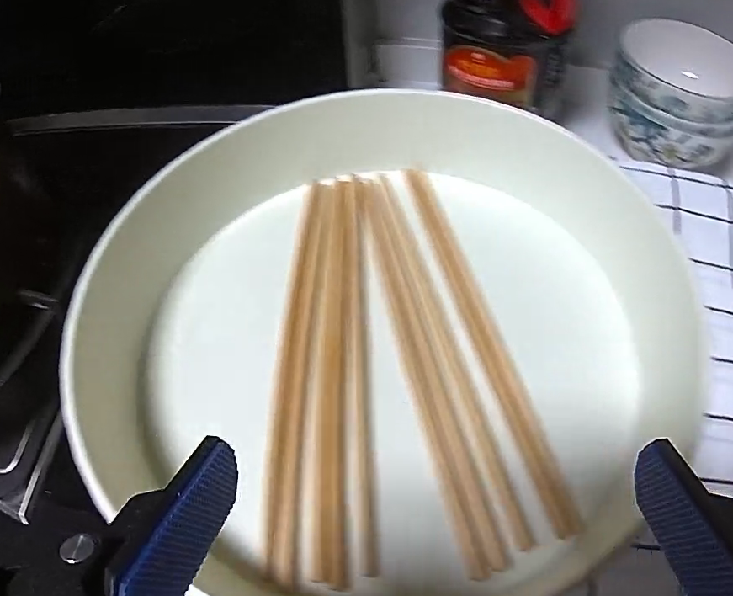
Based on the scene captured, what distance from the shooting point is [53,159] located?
0.462 metres

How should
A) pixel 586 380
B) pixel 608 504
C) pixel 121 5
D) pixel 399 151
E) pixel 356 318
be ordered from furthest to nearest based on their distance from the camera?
pixel 121 5 > pixel 399 151 > pixel 356 318 > pixel 586 380 > pixel 608 504

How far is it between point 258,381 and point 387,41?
1.136 ft

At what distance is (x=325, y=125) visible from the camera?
311 millimetres

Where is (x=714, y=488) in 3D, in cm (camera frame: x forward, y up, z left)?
(21.3, -10.2, -17.9)

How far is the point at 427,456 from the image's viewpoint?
0.221 m

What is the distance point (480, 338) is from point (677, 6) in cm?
34.8

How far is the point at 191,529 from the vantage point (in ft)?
0.293

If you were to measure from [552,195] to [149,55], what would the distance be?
383 millimetres

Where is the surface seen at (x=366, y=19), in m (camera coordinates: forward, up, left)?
(0.403, 0.241, 0.006)

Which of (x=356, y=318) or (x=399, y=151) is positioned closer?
(x=356, y=318)

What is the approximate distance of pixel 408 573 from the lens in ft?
0.626

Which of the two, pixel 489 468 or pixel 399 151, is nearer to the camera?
pixel 489 468

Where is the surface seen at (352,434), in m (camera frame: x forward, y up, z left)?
(0.230, -0.062, 0.007)

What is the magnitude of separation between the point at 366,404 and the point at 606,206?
0.544 feet

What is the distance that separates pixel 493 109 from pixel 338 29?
15.8 centimetres

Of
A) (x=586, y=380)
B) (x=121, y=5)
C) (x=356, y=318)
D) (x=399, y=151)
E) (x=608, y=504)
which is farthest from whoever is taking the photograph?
(x=121, y=5)

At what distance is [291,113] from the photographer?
0.301 m

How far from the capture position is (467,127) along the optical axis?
0.991 feet

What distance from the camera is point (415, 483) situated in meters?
0.215

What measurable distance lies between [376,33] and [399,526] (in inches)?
16.59

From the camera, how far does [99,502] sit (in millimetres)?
160

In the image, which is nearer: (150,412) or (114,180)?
(150,412)
